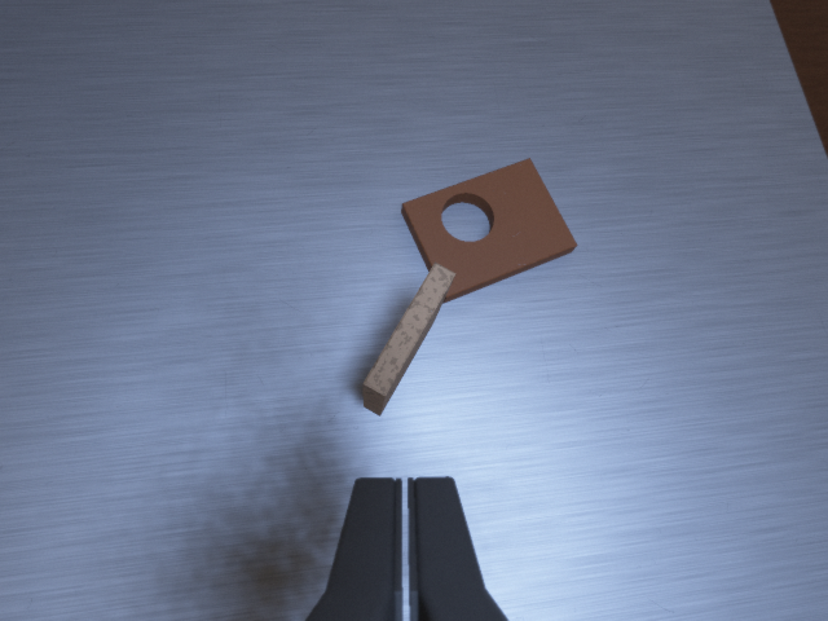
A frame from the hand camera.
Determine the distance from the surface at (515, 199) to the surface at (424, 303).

0.118 m

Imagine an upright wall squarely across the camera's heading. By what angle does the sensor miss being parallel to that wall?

73 deg

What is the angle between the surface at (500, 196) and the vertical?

90 deg

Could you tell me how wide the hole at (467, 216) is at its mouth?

0.028 m

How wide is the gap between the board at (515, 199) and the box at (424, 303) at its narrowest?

0.012 m

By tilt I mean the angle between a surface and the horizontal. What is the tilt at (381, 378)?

0 deg

